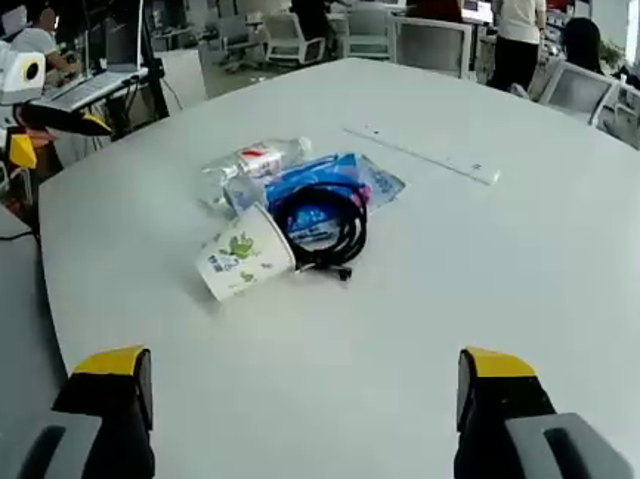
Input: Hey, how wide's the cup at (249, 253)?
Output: ~5.7cm
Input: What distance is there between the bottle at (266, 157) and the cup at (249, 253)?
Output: ~18.5cm
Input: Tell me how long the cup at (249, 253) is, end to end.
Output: ~8.0cm
